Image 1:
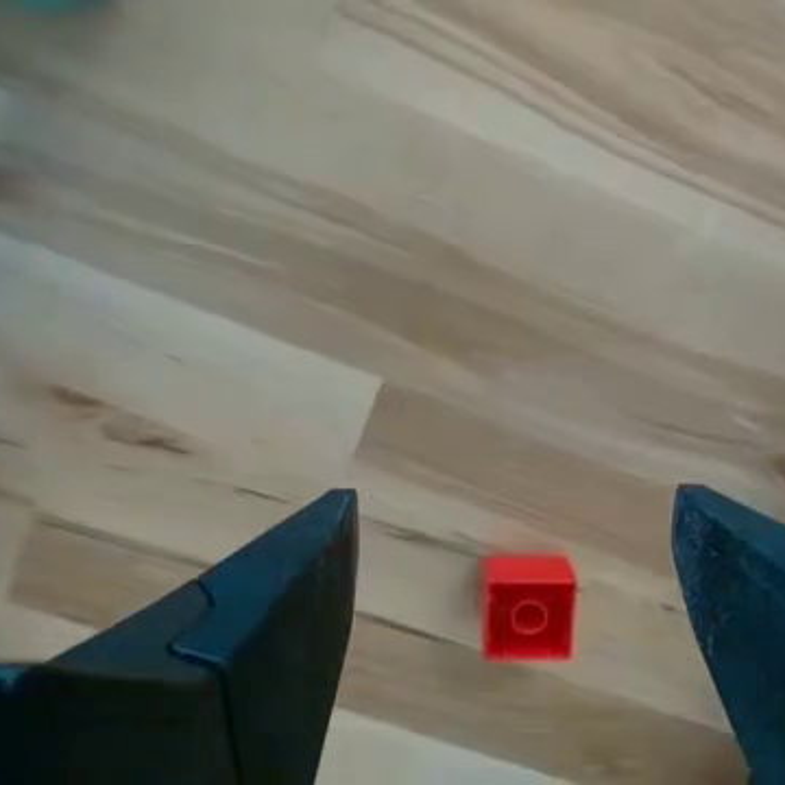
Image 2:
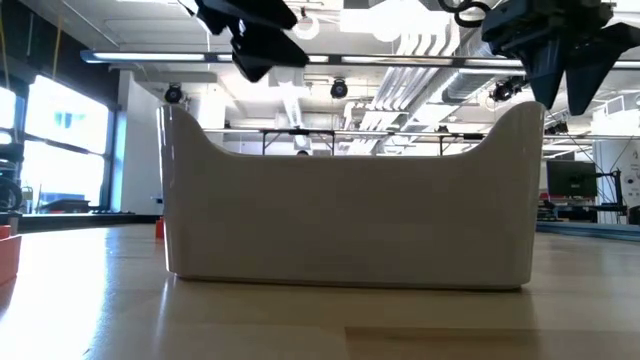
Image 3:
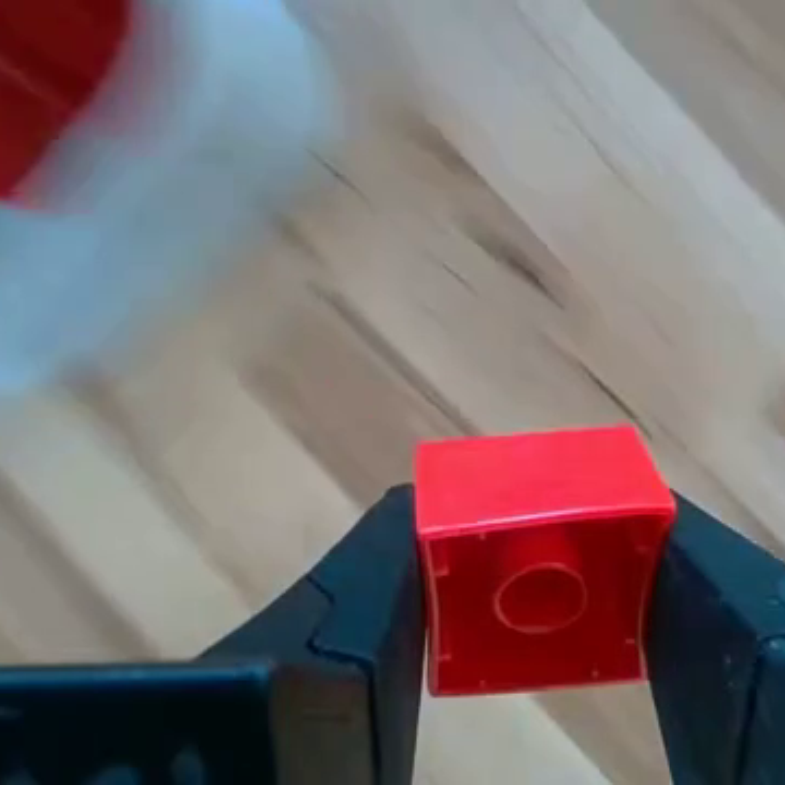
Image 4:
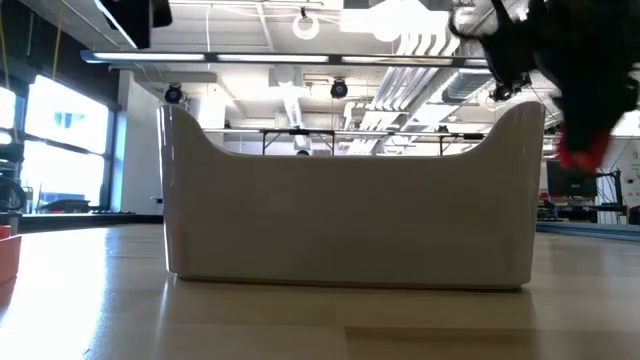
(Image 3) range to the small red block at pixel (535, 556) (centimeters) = 8.4
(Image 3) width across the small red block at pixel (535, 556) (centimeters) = 2.9
